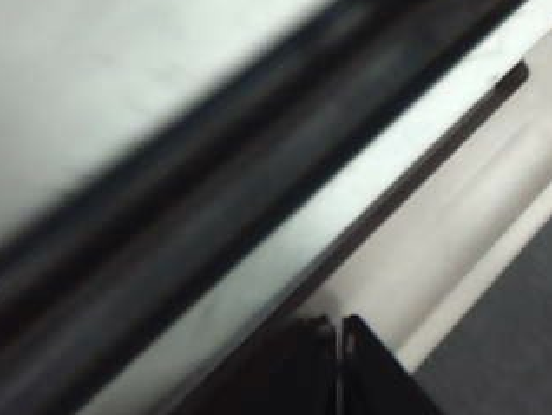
Tell me whether the spot at (457,342) is closer to the camera than the handle at (499,186).
nope
From this vantage point, how far off is the spot at (191,346)? Reply in plain English.
In camera coordinates, the spot at (191,346) has a depth of 9.5 cm.
What is the distance between the camera and the spot at (217,84)? Reply in plain English.
From the look of it, the spot at (217,84) is 11.4 cm from the camera.
